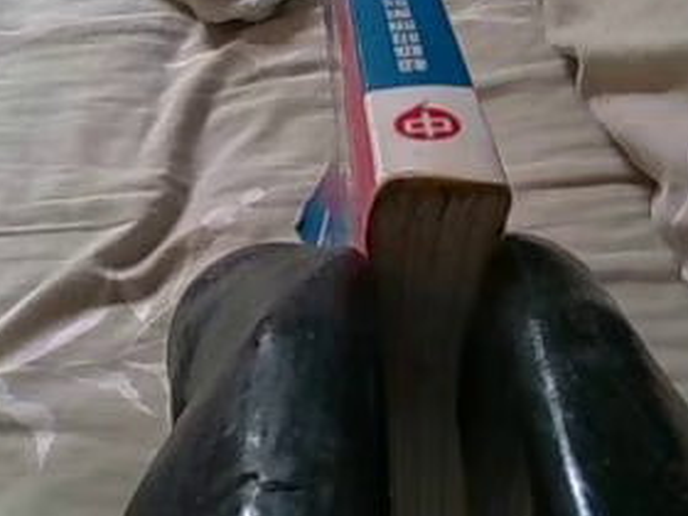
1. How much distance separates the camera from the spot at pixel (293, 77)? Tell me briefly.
The camera is 53.3 cm from the spot at pixel (293, 77).
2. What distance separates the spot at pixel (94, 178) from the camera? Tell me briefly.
That's 50.3 cm.
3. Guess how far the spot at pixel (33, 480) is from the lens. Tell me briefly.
The camera is 39.5 cm from the spot at pixel (33, 480).
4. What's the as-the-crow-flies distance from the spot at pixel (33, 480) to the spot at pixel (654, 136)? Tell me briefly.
About 28.6 cm apart.
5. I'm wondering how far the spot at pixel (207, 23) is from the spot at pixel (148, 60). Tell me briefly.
About 4.3 cm.
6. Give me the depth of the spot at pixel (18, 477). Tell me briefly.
Roughly 39.6 cm.
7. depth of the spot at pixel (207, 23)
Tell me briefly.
It's roughly 57.3 cm from the lens.
